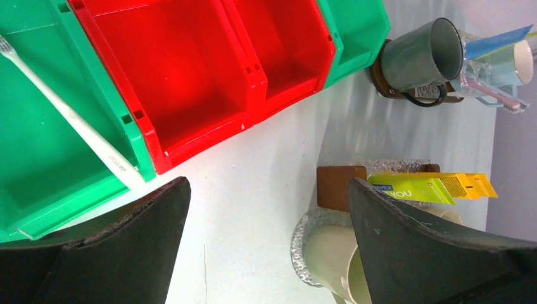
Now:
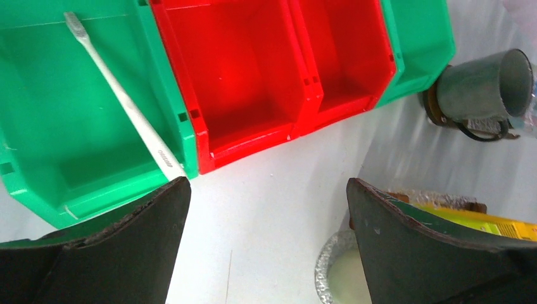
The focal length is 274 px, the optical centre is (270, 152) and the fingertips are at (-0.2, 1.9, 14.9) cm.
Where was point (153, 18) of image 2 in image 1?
[79, 25]
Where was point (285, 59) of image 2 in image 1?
[225, 50]
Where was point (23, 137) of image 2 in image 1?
out of view
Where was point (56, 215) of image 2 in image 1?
[7, 236]
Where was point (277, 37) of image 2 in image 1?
[214, 30]
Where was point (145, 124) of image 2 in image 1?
[91, 132]
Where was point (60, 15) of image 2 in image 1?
out of view
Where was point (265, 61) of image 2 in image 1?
[208, 56]
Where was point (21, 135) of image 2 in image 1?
out of view
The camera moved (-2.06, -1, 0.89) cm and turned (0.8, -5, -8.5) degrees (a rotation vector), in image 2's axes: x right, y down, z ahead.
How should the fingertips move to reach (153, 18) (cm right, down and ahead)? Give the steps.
In image 1: (79, 25)
Lens distortion: small, but there's too little parallax to triangulate reliably
Estimated depth: about 20.1 cm
Right of the camera = (x - centre x) * depth / focal length = (153 - 270) * 20.1 / 274 = -8.6 cm
Down from the camera = (y - centre y) * depth / focal length = (18 - 152) * 20.1 / 274 = -9.8 cm
From the fingertips = (right, down, depth) - fingertips = (-8.6, -9.8, 20.1) - (-0.2, 1.9, 14.9) = (-8.4, -11.7, 5.2) cm
If I closed now, would that point be between the fingertips? no
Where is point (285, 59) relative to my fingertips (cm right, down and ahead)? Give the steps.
In image 1: (225, 50)
Lens distortion: small
Without the rotation = (225, 50) rotated by (-0.8, 5, 8.5) degrees = (264, 51)
Parallax in x = 264 - 285 = -21 px
Pixels from centre = 264 - 270 = -6 px
Depth = (focal length * move right - pixels from centre * move ahead) / parallax = (274 * (-2.06) - (-6) * 0.89) / (-21) = (-564.44 - (-5.34)) / (-21) = -559.1 / (-21) = 26.6 cm
Right of the camera = (x - centre x) * depth / focal length = (285 - 270) * 26.6 / 274 = 1.5 cm
Down from the camera = (y - centre y) * depth / focal length = (59 - 152) * 26.6 / 274 = -9.0 cm
From the fingertips = (right, down, depth) - fingertips = (1.5, -9.0, 26.6) - (-0.2, 1.9, 14.9) = (1.7, -10.9, 11.7) cm
If I closed now, would that point be between the fingertips? no
